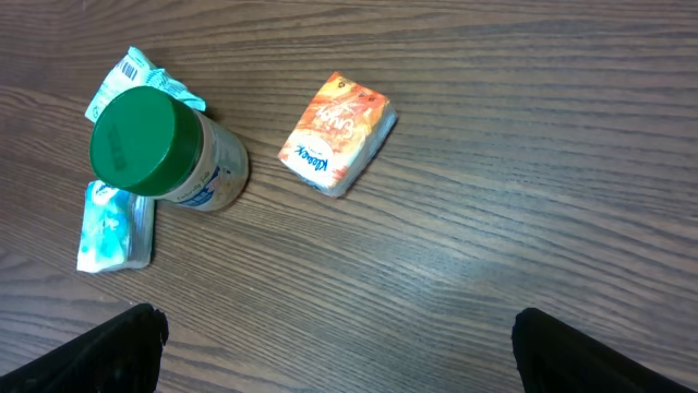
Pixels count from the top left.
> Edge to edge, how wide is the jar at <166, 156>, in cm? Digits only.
5.9
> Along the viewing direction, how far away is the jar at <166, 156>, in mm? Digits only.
204
